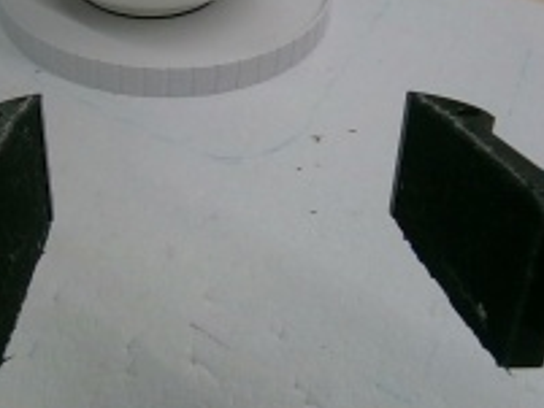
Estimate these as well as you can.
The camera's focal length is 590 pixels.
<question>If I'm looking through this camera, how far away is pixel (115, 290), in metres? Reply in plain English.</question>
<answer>Along the camera's viewing axis, pixel (115, 290) is 0.180 m out.</answer>
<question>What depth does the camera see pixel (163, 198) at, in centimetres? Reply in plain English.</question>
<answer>Relative to the camera, pixel (163, 198) sits at a depth of 20.7 cm.</answer>
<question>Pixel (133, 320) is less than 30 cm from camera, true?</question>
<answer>yes</answer>
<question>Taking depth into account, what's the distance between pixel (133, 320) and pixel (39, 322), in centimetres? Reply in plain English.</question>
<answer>Between pixel (133, 320) and pixel (39, 322), the distance is 2.8 cm.</answer>
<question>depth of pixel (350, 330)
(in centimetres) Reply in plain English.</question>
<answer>In camera coordinates, pixel (350, 330) has a depth of 18.5 cm.</answer>
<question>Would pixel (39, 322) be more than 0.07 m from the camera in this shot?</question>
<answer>yes</answer>
